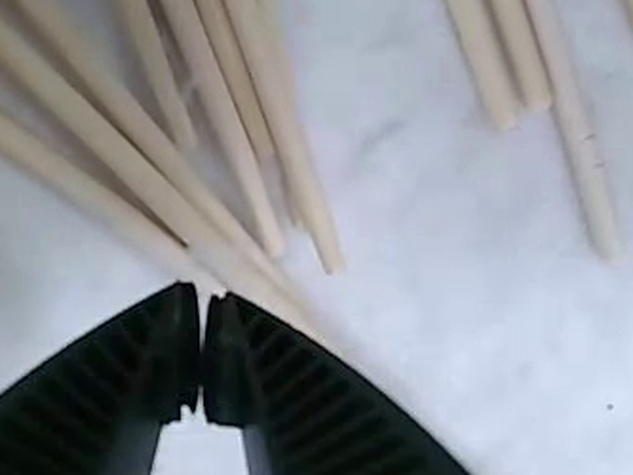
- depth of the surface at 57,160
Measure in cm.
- 15.6 centimeters
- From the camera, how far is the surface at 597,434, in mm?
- 186 millimeters
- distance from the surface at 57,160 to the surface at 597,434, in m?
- 0.123 meters
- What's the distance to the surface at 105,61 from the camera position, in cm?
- 15.9 centimeters
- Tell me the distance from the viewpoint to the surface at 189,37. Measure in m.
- 0.159 meters
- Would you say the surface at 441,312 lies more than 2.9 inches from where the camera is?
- Yep
